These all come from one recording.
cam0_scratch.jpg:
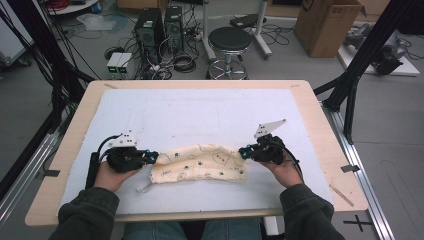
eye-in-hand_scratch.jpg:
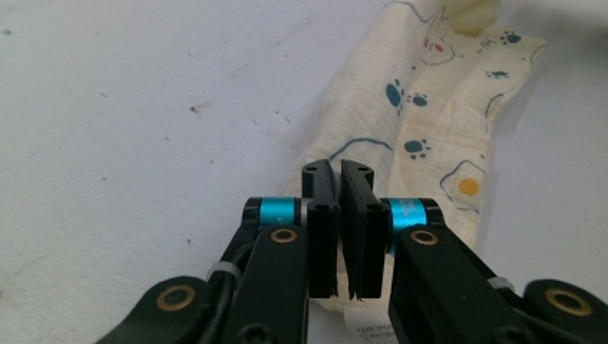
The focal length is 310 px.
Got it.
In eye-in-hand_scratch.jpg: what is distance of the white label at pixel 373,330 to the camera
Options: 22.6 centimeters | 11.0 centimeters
11.0 centimeters
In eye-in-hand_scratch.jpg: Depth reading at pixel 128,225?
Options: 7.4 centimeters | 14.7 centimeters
14.7 centimeters
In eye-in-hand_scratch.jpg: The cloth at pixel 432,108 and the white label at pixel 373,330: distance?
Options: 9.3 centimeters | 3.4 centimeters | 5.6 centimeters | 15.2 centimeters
15.2 centimeters
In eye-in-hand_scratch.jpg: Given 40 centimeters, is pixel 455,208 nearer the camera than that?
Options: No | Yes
Yes
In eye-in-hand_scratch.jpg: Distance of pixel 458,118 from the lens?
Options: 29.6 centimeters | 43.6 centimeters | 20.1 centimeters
20.1 centimeters
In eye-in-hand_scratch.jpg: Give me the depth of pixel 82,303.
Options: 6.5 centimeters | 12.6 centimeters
12.6 centimeters
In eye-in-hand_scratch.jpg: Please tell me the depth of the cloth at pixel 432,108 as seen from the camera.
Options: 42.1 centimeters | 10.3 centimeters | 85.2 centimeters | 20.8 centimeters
20.8 centimeters
